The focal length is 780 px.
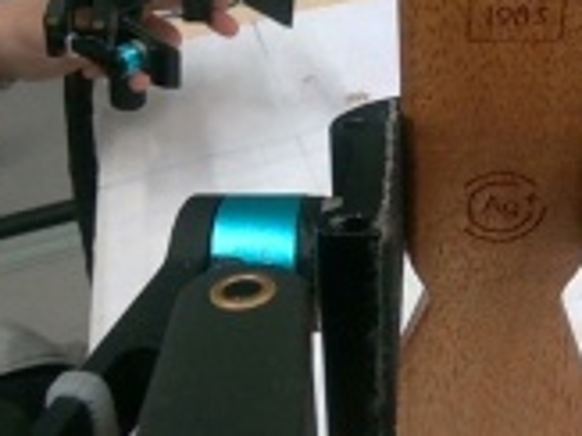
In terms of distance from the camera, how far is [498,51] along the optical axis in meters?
0.082

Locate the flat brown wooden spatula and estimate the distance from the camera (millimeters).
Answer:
(523, 66), 83 millimeters

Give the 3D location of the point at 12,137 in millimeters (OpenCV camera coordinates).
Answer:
(-648, -197, 1960)

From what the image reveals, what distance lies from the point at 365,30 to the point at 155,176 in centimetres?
22.2

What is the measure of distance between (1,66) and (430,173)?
473 mm

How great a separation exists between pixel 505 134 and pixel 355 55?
504 millimetres

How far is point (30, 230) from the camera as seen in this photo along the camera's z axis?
63.40 inches

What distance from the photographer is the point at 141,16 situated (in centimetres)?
44.6

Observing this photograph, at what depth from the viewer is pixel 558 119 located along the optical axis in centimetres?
8.4

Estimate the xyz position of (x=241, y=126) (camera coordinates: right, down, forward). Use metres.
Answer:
(-0.031, -0.060, 0.517)

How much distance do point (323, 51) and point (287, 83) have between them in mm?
53

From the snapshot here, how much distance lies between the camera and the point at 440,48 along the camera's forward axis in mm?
83

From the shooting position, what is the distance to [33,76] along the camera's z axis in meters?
0.521

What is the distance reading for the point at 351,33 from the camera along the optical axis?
1.984ft

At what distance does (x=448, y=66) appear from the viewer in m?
0.084
